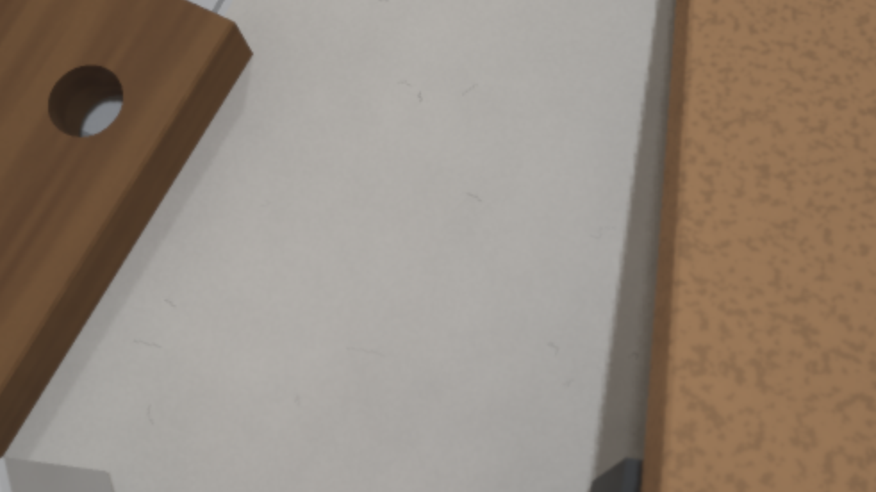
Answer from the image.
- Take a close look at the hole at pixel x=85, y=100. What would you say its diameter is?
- 13 mm
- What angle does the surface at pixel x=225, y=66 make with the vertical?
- 0 deg
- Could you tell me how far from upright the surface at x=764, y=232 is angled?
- 70 deg
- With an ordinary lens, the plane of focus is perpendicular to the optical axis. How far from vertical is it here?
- 72 deg
